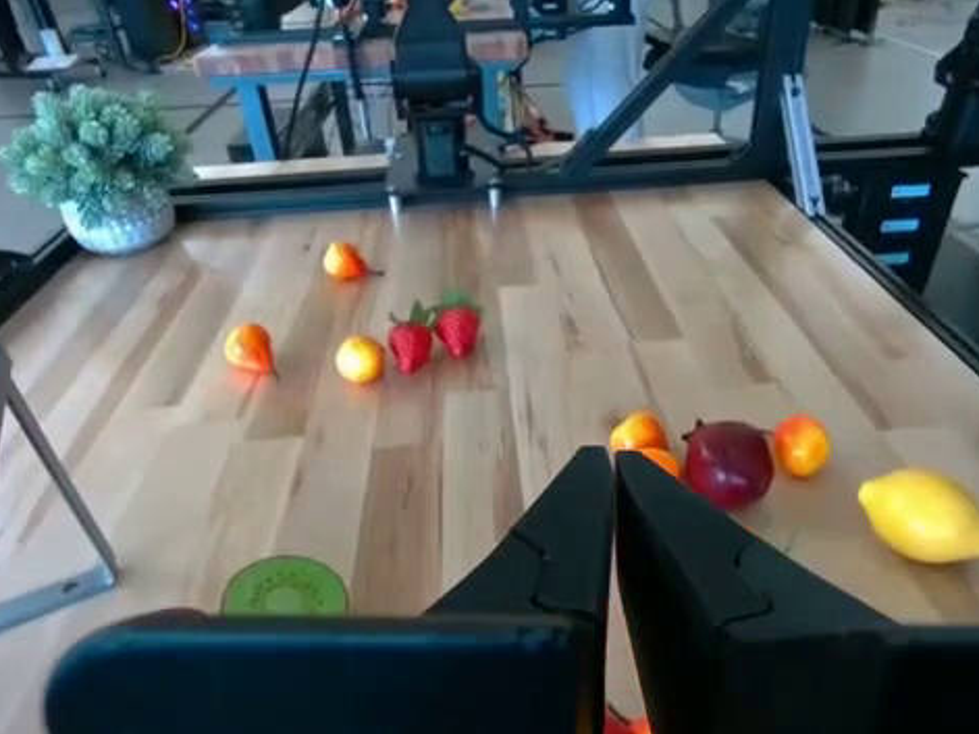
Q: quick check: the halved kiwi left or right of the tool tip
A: left
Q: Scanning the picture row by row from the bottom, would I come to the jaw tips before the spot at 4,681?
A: no
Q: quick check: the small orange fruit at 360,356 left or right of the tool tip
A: left
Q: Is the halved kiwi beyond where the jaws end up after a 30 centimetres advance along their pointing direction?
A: no
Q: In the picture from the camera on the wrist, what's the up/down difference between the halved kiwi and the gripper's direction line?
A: down: 13.1 centimetres
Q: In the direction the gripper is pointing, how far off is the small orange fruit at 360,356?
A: 33.6 centimetres
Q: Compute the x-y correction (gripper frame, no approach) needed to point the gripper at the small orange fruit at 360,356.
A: left: 13.8 centimetres and down: 9.0 centimetres
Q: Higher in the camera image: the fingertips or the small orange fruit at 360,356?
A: the small orange fruit at 360,356
